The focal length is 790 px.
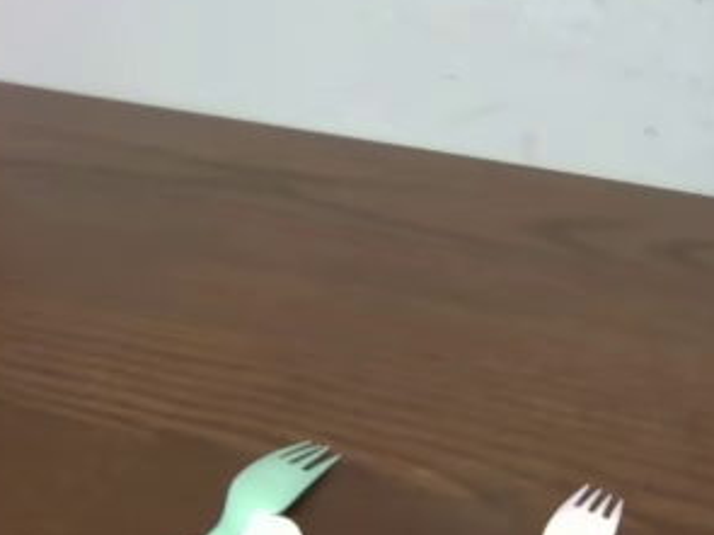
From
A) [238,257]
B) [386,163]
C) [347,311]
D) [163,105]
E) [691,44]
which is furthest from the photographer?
[163,105]

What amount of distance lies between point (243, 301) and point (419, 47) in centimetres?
24.8

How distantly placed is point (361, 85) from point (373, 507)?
0.376 m

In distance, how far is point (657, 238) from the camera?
515mm

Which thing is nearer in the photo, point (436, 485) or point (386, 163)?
point (436, 485)

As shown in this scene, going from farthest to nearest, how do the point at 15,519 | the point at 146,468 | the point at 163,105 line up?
the point at 163,105 > the point at 146,468 > the point at 15,519

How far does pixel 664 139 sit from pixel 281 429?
0.365 metres

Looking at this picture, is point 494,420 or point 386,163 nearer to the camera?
point 494,420

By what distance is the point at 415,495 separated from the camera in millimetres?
321

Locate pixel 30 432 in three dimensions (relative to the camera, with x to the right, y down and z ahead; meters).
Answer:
(-0.134, 0.070, 0.359)

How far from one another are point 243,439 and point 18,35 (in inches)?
18.51

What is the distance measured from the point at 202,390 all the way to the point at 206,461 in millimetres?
47

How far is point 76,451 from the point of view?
0.348 metres

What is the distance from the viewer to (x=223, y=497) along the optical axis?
32.4cm

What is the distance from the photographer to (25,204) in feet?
1.761

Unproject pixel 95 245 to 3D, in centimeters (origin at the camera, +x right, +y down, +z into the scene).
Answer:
(-14.7, -1.1, 49.4)

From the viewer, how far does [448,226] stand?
0.523 meters

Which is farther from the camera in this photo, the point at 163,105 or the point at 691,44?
the point at 163,105

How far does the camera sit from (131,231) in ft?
1.669

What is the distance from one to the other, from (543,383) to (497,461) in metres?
0.062

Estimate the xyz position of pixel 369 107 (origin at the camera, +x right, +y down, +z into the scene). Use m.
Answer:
(0.012, -0.121, 0.619)

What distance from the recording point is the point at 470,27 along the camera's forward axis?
0.561 m

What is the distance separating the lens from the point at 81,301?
1.457 feet
